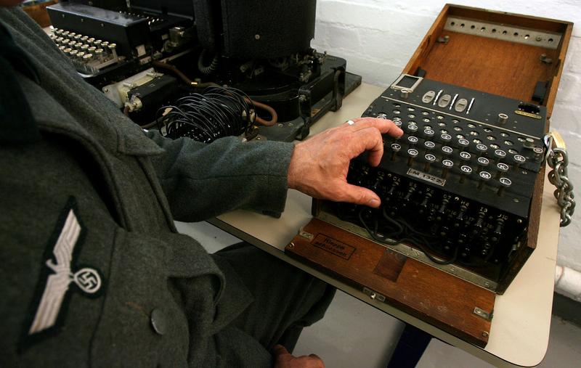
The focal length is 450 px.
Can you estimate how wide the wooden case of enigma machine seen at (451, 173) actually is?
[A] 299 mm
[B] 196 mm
A
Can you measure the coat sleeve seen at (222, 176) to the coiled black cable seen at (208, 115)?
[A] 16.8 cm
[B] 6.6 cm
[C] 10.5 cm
A
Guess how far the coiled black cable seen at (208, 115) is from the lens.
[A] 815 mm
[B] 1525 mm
A
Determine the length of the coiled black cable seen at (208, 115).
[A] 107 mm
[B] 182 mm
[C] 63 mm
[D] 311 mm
B
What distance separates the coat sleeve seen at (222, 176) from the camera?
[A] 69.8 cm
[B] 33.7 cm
A
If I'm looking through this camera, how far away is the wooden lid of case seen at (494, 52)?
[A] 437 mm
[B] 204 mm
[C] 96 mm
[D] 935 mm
D
